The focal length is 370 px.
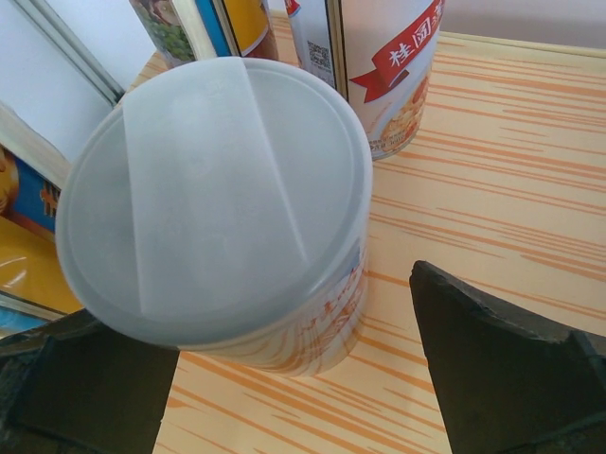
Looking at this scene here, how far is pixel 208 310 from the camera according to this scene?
0.063m

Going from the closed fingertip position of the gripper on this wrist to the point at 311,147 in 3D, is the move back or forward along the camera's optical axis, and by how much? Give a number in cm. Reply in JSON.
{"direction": "back", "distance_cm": 7.4}

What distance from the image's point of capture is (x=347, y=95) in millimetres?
164

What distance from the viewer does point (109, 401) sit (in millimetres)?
84

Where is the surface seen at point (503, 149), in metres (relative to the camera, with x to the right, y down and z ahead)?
(0.107, -0.042, 0.199)

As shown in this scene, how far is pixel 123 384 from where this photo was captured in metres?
0.091

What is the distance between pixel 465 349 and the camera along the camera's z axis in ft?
0.330

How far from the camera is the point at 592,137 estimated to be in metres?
0.193

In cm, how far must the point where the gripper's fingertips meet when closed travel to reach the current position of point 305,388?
5.7

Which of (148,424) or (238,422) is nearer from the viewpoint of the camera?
(148,424)

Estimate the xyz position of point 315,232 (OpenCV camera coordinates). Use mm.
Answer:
(2, 1, 68)

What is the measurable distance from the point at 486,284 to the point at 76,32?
0.736m

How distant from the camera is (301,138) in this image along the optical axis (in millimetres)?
76

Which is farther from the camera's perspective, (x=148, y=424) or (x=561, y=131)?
(x=561, y=131)

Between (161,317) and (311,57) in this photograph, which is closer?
(161,317)

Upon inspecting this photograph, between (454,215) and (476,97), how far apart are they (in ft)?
0.258

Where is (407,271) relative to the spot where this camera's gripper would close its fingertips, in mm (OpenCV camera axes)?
(51, 5, 30)

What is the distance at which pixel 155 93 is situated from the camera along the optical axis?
8.5 cm

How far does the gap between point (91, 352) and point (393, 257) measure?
13.9 cm

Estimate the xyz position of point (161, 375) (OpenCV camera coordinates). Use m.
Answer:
(-0.045, 0.047, 0.116)

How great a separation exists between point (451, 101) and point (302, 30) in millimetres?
113

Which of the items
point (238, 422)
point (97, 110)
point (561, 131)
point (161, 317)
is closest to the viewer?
point (161, 317)

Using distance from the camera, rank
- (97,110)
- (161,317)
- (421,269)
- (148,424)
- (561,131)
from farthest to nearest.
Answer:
1. (97,110)
2. (561,131)
3. (421,269)
4. (148,424)
5. (161,317)

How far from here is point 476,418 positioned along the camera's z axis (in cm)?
9.4

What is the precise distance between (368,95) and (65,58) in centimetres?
70.4

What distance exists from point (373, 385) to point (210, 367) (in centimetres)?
7.5

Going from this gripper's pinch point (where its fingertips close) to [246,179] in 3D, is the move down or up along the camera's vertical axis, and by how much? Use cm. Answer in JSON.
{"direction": "up", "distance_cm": 2.6}
